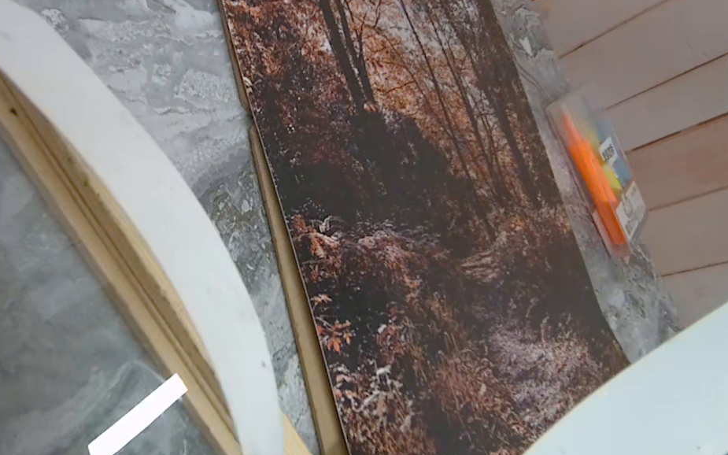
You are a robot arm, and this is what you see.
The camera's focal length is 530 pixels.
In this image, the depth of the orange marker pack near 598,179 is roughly 50.9 cm.
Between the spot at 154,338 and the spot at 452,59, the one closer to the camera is the spot at 154,338.
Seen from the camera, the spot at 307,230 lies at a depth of 23.1 cm.
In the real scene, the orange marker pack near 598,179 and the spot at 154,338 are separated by 44.0 cm, point to point.
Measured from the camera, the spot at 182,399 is 17.1 cm away.
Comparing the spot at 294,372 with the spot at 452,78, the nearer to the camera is the spot at 294,372.
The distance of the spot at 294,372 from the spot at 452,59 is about 25.5 cm.
